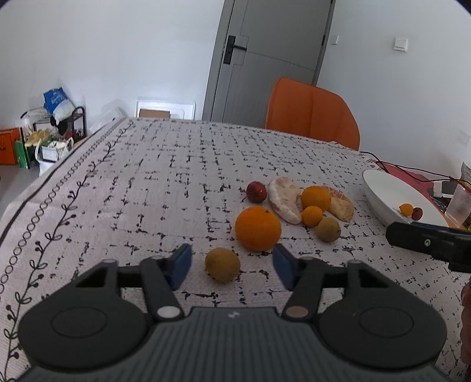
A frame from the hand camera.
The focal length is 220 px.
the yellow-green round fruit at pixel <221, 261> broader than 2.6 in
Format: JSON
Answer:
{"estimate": false}
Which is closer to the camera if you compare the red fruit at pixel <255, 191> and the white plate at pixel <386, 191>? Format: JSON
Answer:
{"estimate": "red fruit"}
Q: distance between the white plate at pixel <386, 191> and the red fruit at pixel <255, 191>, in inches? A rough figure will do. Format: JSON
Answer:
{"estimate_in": 11}
